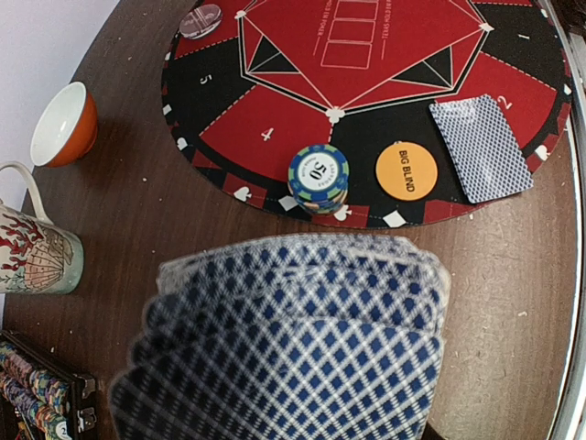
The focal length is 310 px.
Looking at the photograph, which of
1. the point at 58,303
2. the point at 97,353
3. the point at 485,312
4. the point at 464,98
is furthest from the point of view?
the point at 58,303

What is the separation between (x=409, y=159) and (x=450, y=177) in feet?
0.116

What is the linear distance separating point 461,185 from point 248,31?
281 mm

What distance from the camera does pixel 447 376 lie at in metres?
0.190

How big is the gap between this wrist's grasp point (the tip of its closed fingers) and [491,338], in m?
0.171

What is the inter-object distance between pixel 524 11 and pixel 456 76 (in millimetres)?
167

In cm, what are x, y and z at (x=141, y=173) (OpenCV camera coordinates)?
(-16.9, -5.8, 29.2)

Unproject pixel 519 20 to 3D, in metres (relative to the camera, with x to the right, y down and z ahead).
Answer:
(0.247, -0.236, 0.233)

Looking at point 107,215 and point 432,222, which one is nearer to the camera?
point 432,222

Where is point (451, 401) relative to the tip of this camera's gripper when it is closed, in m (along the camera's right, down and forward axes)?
(0.110, 0.074, 0.091)

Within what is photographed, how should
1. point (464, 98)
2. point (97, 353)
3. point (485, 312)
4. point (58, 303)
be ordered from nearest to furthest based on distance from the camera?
1. point (485, 312)
2. point (464, 98)
3. point (97, 353)
4. point (58, 303)

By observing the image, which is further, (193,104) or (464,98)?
(193,104)

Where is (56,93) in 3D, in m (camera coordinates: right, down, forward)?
(-0.423, -0.234, 0.378)

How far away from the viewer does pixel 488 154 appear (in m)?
0.209

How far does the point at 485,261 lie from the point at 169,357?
223 millimetres

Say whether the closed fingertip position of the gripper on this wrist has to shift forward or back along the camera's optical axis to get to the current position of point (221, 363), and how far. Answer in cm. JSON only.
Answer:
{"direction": "back", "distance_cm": 4.4}

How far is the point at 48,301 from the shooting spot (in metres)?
0.294

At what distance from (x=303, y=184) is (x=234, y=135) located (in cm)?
11.3

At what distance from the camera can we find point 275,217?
0.246 m

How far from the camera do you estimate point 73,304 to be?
281 mm

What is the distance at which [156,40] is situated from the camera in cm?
34.7

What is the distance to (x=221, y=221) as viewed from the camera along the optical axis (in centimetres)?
25.6

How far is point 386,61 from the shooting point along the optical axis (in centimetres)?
25.3

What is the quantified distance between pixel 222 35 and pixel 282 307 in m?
0.368

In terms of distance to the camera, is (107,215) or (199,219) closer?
(199,219)

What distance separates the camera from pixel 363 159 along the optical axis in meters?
0.238

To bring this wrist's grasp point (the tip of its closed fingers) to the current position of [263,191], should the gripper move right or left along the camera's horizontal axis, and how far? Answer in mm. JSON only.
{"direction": "left", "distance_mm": 33}
